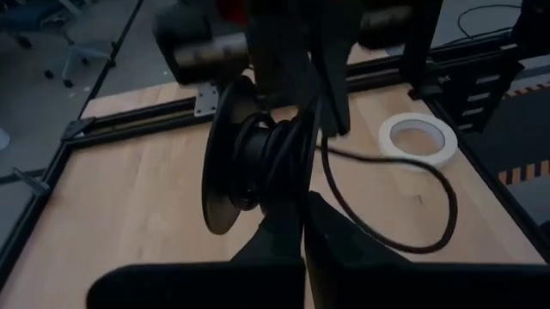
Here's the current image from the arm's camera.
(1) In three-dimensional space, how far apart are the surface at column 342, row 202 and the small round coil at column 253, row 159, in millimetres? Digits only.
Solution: 319
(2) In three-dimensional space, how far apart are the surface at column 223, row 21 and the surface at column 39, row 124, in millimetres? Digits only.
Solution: 2624
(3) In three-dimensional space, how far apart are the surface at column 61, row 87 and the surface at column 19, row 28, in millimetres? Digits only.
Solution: 490
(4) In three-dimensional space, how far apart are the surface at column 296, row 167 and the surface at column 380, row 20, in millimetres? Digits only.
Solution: 159
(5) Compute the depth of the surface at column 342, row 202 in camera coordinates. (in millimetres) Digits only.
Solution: 412
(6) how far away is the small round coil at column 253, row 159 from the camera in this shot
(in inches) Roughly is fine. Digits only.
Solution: 5
